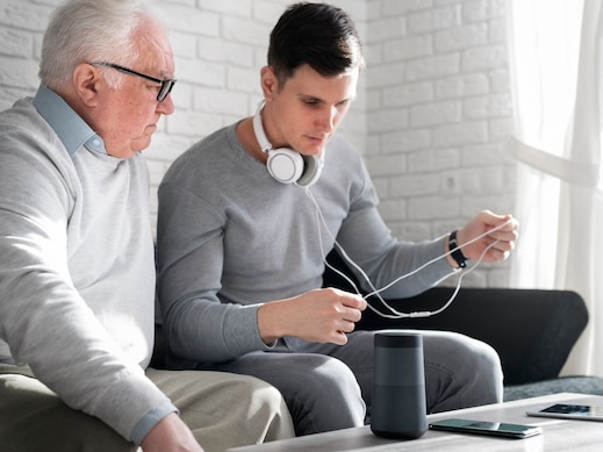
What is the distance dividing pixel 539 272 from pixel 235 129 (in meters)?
1.25

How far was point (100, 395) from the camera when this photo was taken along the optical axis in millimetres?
1340

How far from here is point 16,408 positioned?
146cm

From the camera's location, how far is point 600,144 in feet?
9.57

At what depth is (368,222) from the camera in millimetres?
2522

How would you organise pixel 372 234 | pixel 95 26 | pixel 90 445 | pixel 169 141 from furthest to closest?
pixel 169 141
pixel 372 234
pixel 95 26
pixel 90 445

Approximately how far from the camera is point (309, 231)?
7.60ft

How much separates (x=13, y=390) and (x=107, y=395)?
0.26 meters

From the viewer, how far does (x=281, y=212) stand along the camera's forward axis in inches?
88.3

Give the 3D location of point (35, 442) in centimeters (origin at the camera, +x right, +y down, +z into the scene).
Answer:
(-38, 31, 139)

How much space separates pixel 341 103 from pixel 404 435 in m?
0.90

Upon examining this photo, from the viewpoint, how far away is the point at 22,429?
1414mm

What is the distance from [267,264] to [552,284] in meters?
1.20

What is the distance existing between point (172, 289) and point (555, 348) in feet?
3.68

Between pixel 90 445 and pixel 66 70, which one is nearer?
pixel 90 445

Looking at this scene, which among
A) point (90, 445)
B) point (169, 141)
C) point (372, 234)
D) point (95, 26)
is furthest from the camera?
point (169, 141)

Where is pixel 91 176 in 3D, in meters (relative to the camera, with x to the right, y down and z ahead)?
(-0.41, -0.10, 1.86)

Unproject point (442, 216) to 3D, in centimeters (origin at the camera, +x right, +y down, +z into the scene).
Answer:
(49, -3, 341)

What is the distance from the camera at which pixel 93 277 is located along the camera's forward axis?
1.83m

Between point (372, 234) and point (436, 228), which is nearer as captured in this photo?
point (372, 234)

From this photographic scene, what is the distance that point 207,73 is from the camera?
309cm

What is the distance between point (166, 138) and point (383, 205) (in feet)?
3.10

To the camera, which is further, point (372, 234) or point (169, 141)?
point (169, 141)
